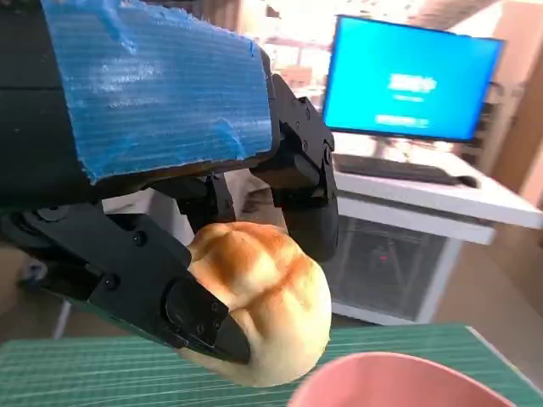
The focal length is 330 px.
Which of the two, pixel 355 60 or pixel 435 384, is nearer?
pixel 435 384

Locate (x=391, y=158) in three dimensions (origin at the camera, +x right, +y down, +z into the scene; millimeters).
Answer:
(453, -175, 1242)

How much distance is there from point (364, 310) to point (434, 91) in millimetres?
957

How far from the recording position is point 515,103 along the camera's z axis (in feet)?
12.621

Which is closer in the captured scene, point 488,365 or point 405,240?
point 488,365

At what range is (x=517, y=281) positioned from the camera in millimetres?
2134

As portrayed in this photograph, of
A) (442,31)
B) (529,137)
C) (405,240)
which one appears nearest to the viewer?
(442,31)

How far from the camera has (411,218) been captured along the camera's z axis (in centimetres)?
104.5

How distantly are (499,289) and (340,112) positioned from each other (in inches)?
66.73

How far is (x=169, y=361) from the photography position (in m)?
0.349

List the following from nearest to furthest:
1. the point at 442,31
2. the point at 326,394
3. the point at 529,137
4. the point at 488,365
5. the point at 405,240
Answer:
the point at 326,394, the point at 488,365, the point at 442,31, the point at 405,240, the point at 529,137

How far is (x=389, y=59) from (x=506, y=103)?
3975 millimetres

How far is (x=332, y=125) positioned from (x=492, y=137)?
13.361ft

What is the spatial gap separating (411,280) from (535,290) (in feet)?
4.079

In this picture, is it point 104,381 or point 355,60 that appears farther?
point 355,60

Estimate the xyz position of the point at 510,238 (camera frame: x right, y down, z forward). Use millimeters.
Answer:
(2050, 283, 2816)

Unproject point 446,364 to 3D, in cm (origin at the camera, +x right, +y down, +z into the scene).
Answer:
(21.6, 19.5, 40.4)

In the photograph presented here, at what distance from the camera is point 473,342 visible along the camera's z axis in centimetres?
45.2

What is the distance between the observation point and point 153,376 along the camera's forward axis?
33.0 centimetres

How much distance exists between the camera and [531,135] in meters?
3.430

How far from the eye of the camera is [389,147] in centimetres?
132.3

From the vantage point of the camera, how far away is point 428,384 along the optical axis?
27.3cm

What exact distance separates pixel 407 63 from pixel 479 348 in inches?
34.67
